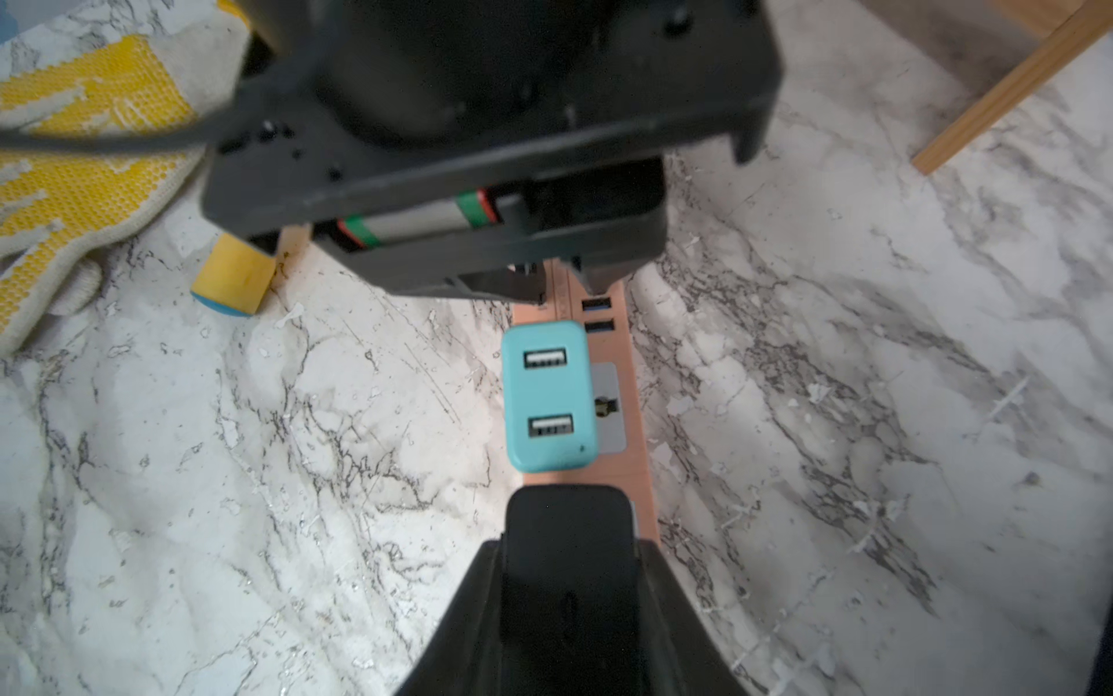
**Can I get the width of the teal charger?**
around 2.5 centimeters

